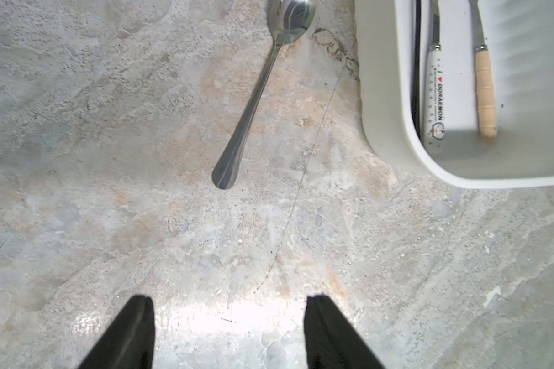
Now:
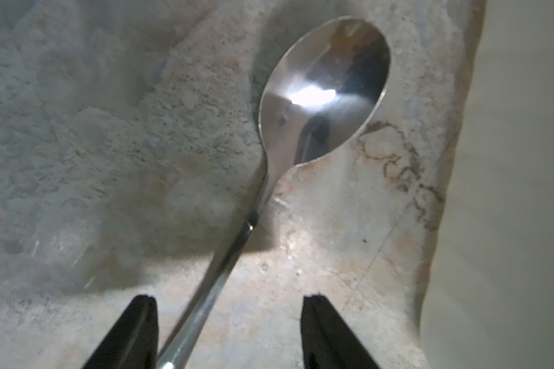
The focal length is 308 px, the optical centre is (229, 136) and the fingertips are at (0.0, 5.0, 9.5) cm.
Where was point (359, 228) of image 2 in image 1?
[321, 77]
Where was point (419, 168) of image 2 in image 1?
[344, 50]
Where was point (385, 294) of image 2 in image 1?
[343, 115]
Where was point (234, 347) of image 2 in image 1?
[269, 137]
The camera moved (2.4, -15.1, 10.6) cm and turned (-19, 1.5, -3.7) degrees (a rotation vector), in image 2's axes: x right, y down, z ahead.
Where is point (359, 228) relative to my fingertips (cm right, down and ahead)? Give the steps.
In image 1: (321, 77)
Lens distortion: small
With the camera's turn undone = (321, 77) rotated by (19, -1.5, 3.7) degrees = (331, -33)
Shift in y = -33 − 228 = -261 px
Pixels from centre = -33 − 136 = -169 px
Depth = (focal length × move down − pixels from centre × move ahead) ÷ shift = (308 × (-15.1) − (-169) × 10.6) ÷ (-261) = (-4650.8 − (-1791.4)) ÷ (-261) = -2859.4 ÷ (-261) = 11.0 cm
Right of the camera ≈ 4.6 cm
Down from the camera ≈ 3.1 cm
Offset = (right, down, depth) − fingertips = (4.6, 3.1, 11.0) − (0.0, 5.0, 9.5) = (4.6, -1.9, 1.5) cm
If I closed now, would that point be between the fingertips? no
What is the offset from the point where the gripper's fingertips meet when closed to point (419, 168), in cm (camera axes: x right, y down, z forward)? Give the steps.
In image 1: (344, 50)
Lens distortion: small
With the camera's turn undone = (344, 50) rotated by (19, -1.5, 3.7) degrees = (362, -65)
Shift in y = -65 − 168 = -233 px
Pixels from centre = -65 − 136 = -201 px
Depth = (focal length × move down − pixels from centre × move ahead) ÷ shift = (308 × (-15.1) − (-201) × 10.6) ÷ (-233) = (-4650.8 − (-2130.6)) ÷ (-233) = -2520.2 ÷ (-233) = 10.8 cm
Right of the camera = (x − centre x) × depth ÷ focal length = (419 − 229) × 10.8 ÷ 308 = 6.7 cm
Down from the camera = (y − centre y) × depth ÷ focal length = (168 − 136) × 10.8 ÷ 308 = 1.1 cm
Offset = (right, down, depth) − fingertips = (6.7, 1.1, 10.8) − (0.0, 5.0, 9.5) = (6.7, -3.9, 1.3) cm
If I closed now, would that point be between the fingertips? no
